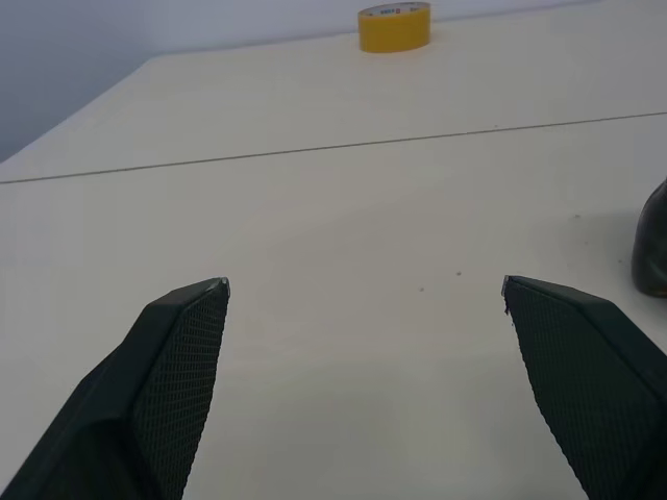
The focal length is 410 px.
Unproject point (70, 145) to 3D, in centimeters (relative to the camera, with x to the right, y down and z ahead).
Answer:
(-23.5, -10.1, 36.2)

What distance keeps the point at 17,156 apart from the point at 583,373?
1.467ft

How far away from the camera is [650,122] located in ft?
0.848

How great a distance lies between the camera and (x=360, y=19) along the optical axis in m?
0.472

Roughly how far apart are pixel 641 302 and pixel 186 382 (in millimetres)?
166

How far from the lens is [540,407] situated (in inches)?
3.40

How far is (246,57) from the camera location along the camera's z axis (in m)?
0.530

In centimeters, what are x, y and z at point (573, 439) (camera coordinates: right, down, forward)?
(4.5, 3.4, 7.4)

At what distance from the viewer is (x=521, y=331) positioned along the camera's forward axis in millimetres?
95

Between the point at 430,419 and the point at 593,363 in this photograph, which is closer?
the point at 593,363

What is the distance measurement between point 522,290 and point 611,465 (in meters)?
0.039

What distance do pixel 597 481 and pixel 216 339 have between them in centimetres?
7.7

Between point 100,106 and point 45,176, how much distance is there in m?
0.176

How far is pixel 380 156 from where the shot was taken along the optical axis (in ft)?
0.881

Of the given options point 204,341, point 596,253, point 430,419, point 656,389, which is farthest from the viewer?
point 596,253

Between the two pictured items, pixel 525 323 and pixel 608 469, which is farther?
pixel 525 323

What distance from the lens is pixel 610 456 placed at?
0.215ft

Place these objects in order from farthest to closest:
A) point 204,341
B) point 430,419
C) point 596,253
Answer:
1. point 596,253
2. point 430,419
3. point 204,341

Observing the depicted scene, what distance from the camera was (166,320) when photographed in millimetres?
71

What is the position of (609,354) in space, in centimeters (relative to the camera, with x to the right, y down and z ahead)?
(4.5, 1.6, 6.5)

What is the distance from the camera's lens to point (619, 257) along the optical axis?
0.173 meters

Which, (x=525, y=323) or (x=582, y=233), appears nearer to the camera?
(x=525, y=323)
